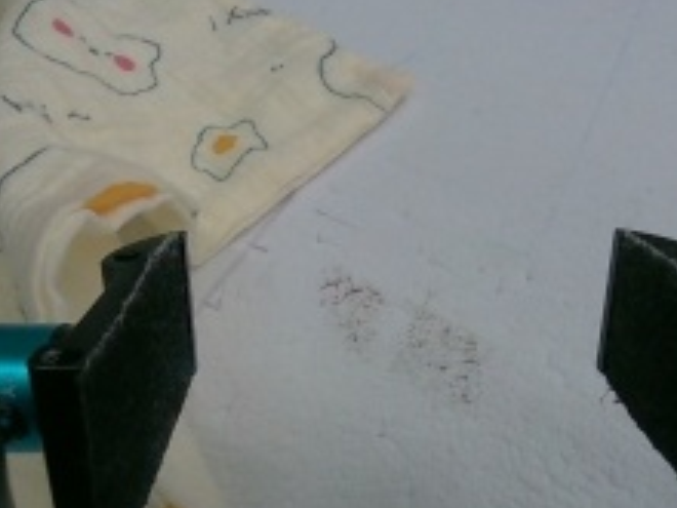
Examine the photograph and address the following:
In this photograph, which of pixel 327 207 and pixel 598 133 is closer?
pixel 327 207

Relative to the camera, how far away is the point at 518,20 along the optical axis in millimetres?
275

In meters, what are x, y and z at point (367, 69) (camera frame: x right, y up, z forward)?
(0.011, 0.070, 0.253)

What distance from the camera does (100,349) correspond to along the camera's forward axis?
0.07 m

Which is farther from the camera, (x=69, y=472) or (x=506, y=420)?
(x=506, y=420)

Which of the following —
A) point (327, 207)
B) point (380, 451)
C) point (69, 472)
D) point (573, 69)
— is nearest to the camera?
point (69, 472)

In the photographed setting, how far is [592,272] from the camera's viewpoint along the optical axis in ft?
0.62

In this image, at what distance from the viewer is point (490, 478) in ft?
0.50

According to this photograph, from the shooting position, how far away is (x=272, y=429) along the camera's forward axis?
6.31 inches

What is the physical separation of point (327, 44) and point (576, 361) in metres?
0.16

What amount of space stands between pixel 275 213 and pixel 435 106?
0.07 meters

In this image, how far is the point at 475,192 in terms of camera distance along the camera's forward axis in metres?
0.21

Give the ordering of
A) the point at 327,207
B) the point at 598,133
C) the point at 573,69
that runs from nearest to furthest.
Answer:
1. the point at 327,207
2. the point at 598,133
3. the point at 573,69

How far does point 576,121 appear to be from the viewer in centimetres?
23.2

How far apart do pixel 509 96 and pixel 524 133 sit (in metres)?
0.02

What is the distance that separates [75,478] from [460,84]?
21.1 centimetres

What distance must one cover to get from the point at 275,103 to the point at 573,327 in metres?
0.13

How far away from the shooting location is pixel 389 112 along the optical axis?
9.33 inches

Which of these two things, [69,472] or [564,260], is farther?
[564,260]

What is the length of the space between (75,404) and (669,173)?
20.3 cm

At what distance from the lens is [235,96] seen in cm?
24.3

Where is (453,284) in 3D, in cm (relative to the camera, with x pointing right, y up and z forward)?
(3.2, -0.9, 18.7)

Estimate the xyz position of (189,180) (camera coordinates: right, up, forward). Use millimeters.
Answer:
(-48, 24, 216)
